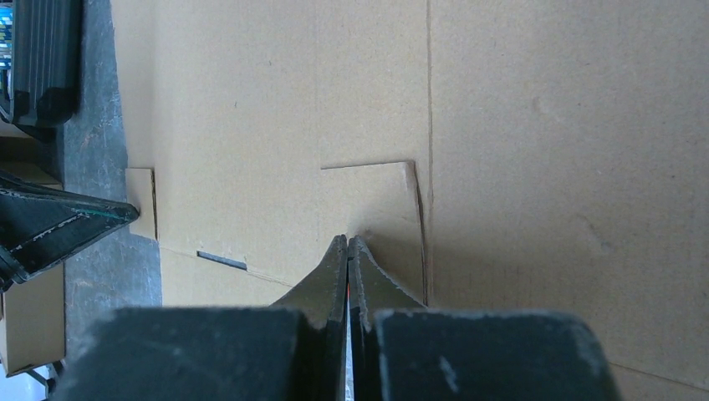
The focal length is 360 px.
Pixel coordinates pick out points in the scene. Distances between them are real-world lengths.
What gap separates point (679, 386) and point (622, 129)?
69 millimetres

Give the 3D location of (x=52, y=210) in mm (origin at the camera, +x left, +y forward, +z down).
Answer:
(226, 269, 6)

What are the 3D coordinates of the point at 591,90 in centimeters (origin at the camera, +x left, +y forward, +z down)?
(-6.6, 9.9, -3.1)

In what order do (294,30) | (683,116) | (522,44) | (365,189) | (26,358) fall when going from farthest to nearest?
(26,358) > (294,30) > (365,189) > (522,44) > (683,116)

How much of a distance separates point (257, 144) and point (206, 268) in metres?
0.099

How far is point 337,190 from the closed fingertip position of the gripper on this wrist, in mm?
26

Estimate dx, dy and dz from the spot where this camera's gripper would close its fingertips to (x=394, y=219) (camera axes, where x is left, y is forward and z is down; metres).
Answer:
(-0.018, -0.006, -0.010)

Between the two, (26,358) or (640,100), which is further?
(26,358)

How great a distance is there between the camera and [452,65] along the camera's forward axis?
4.97 inches

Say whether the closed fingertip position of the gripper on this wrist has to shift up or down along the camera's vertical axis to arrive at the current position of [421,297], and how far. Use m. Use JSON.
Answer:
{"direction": "down", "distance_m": 0.020}

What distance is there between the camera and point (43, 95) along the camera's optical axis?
14.88 inches

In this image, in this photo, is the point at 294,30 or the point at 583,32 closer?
the point at 583,32

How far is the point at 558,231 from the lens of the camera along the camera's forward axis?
10.8 centimetres

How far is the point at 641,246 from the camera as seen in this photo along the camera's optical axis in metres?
0.094

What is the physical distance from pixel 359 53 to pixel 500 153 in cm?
7.3

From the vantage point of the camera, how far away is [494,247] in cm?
12.1

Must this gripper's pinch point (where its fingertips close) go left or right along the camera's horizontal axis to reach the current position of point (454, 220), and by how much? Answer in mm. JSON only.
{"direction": "right", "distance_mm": 38}

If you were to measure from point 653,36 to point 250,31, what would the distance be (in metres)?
0.178

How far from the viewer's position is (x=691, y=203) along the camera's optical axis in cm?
8.8

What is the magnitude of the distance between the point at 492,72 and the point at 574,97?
1.04 inches

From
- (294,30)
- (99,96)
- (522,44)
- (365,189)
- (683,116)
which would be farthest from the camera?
(99,96)

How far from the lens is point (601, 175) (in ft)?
0.325

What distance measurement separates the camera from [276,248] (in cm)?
19.2

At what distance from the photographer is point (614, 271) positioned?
99 mm

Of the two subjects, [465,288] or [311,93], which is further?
[311,93]

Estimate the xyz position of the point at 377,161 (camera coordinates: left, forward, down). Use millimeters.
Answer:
(-10, 148, -16)

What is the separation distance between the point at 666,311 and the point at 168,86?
0.298 m
